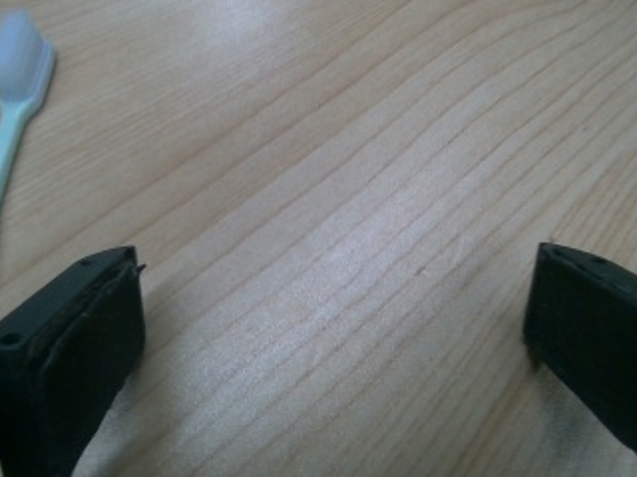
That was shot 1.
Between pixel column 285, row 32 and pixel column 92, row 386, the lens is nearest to pixel column 92, row 386.
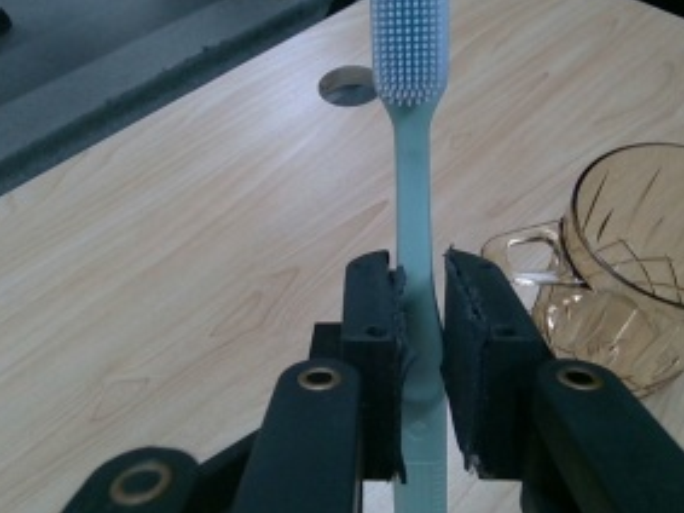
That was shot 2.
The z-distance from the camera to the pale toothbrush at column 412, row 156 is 103 mm.
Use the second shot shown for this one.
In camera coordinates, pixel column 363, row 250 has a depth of 311 mm.
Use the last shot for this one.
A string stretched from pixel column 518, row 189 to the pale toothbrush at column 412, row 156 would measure 248 mm.
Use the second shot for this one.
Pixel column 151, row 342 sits 288 mm from the camera.
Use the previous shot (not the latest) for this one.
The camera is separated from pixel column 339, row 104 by 131 mm.
